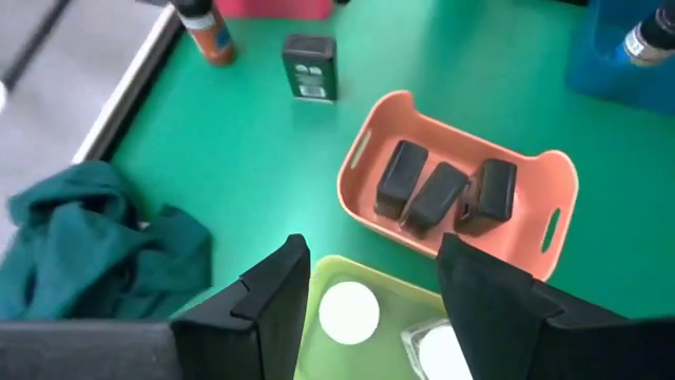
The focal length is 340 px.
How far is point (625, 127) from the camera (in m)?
0.421
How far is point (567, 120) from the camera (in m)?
0.427
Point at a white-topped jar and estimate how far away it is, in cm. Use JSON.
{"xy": [350, 312], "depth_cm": 26.1}
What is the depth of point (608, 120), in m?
0.425
